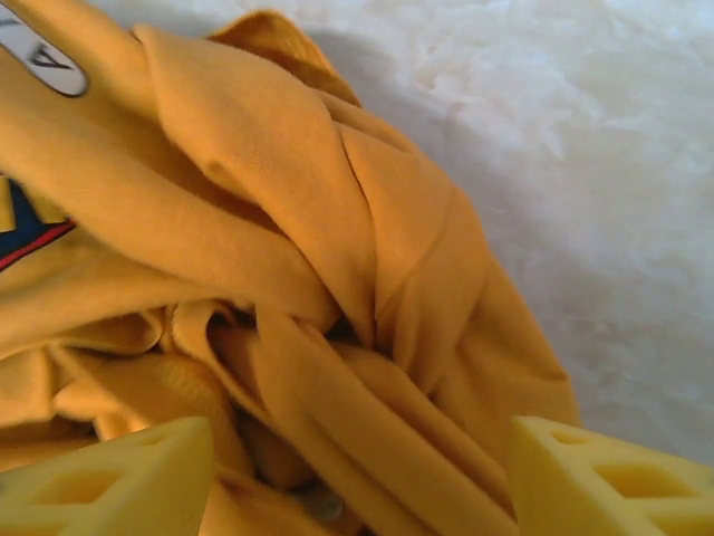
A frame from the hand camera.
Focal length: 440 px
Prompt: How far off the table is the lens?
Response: approx. 7.6 inches

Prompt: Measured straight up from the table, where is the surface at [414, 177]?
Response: approx. 2.8 inches

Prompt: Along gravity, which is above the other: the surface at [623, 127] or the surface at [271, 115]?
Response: the surface at [271, 115]

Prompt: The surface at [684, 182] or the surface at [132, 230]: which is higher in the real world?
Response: the surface at [132, 230]

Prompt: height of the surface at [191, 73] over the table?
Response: approx. 3.6 inches

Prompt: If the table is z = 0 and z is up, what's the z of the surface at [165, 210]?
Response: approx. 3.7 inches

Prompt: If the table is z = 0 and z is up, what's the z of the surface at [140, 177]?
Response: approx. 3.8 inches

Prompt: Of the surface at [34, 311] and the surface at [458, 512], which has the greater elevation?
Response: the surface at [34, 311]

